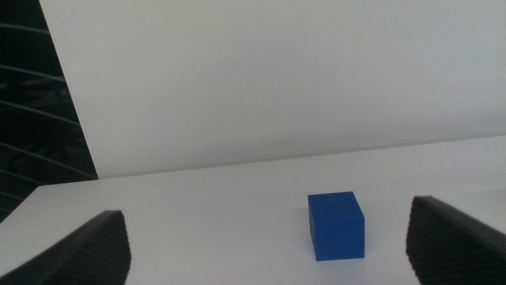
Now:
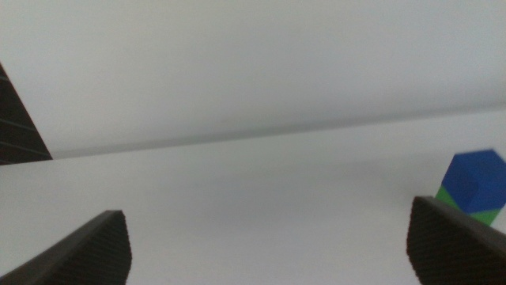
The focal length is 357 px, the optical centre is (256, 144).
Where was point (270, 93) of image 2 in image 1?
[332, 104]
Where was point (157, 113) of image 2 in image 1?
[208, 129]
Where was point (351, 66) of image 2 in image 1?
[425, 68]
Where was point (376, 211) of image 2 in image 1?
[487, 219]
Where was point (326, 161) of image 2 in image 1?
[407, 171]
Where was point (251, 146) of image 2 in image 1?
[311, 161]
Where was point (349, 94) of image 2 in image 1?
[424, 104]
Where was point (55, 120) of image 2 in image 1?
[105, 137]
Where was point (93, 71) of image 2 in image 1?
[146, 81]
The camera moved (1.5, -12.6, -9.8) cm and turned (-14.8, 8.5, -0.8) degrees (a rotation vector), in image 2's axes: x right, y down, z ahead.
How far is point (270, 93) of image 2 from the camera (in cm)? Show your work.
Match in image 1: (332, 104)
Lens distortion: small
With the camera's turn undone = (332, 104) rotated by (14.8, -8.5, 0.8) degrees = (282, 8)
Shift in y = 8 − 93 = -85 px
Pixels from centre = 8 − 144 = -136 px
Depth = (focal length × move down − pixels from centre × move ahead) ÷ shift = (357 × (-12.6) − (-136) × (-9.8)) ÷ (-85) = (-4498.2 − 1332.8) ÷ (-85) = -5831 ÷ (-85) = 68.6 cm
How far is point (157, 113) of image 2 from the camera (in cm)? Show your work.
Match in image 1: (208, 129)
Lens distortion: small
With the camera's turn undone = (208, 129) rotated by (14.8, -8.5, 0.8) degrees = (150, 30)
Shift in y = 30 − 113 = -83 px
Pixels from centre = 30 − 144 = -114 px
Depth = (focal length × move down − pixels from centre × move ahead) ÷ shift = (357 × (-12.6) − (-114) × (-9.8)) ÷ (-83) = (-4498.2 − 1117.2) ÷ (-83) = -5615.4 ÷ (-83) = 67.7 cm
